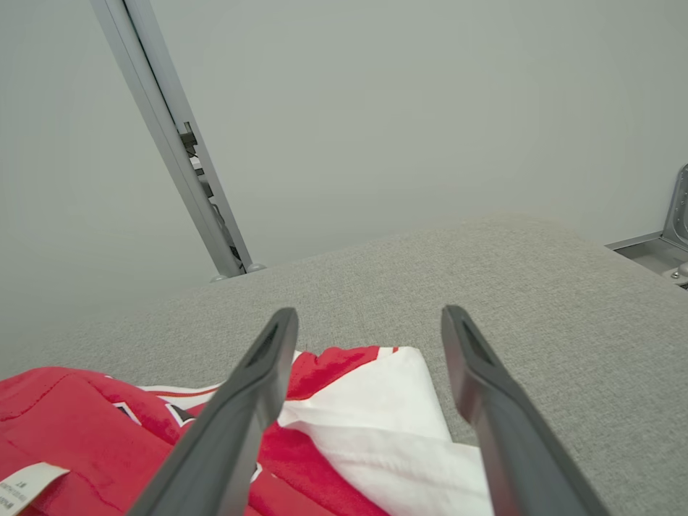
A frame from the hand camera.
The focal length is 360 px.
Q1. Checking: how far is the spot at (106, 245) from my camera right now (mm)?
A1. 595 millimeters.

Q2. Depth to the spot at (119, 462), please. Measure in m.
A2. 0.184 meters.

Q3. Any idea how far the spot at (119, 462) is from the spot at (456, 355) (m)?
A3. 0.187 meters.

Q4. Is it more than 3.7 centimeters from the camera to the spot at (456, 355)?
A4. Yes.

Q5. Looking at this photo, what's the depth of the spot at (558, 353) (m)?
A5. 0.219 meters.

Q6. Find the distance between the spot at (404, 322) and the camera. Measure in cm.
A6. 26.7 centimeters.

